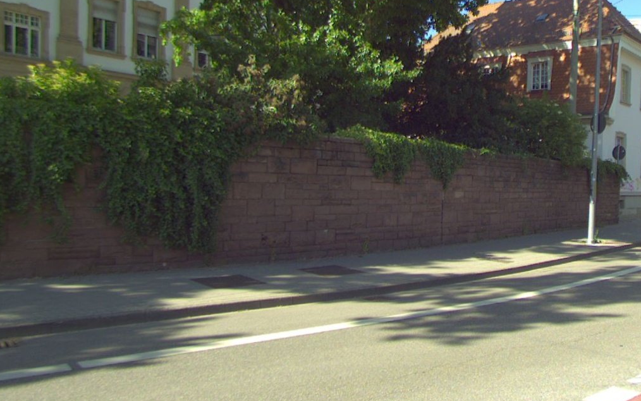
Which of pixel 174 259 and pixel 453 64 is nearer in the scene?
pixel 174 259

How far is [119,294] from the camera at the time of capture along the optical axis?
8.76 meters

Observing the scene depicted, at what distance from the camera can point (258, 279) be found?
1015 centimetres

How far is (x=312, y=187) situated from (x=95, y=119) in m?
4.15

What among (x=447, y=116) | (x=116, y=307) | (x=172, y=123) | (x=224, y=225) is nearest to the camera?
(x=116, y=307)

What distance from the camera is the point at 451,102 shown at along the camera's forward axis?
18021 mm

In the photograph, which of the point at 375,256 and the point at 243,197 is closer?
the point at 243,197

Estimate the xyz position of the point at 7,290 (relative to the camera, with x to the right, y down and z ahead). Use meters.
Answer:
(-4.06, 1.13, 8.97)

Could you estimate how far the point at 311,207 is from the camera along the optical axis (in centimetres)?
1258

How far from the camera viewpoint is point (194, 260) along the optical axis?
11.2 m

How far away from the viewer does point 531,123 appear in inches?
808

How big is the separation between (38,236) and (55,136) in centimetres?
144

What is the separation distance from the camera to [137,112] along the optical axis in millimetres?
10455

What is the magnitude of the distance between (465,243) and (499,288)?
5.70 m

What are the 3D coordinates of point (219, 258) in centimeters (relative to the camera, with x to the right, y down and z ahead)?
(-173, 99, 1147)

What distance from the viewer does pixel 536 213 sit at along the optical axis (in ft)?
62.6

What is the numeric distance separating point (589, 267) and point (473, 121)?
273 inches

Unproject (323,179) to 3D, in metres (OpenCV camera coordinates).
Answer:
(0.10, -0.40, 12.70)

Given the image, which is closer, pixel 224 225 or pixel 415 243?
pixel 224 225

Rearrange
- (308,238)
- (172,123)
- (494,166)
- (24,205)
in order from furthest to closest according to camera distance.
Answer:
(494,166) → (308,238) → (172,123) → (24,205)

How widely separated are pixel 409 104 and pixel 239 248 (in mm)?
9019

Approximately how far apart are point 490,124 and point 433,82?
11.4 feet

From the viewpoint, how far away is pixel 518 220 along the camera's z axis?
1833cm
